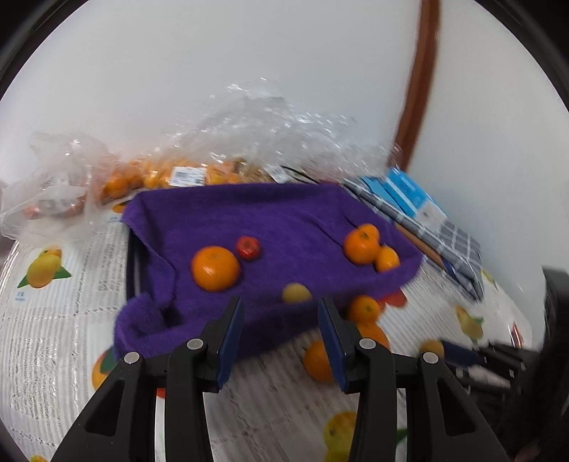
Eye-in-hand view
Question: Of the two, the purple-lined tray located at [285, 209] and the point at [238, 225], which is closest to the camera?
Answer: The point at [238, 225]

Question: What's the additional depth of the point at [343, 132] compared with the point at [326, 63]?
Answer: Approx. 13.4 centimetres

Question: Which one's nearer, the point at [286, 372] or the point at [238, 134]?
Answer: The point at [286, 372]

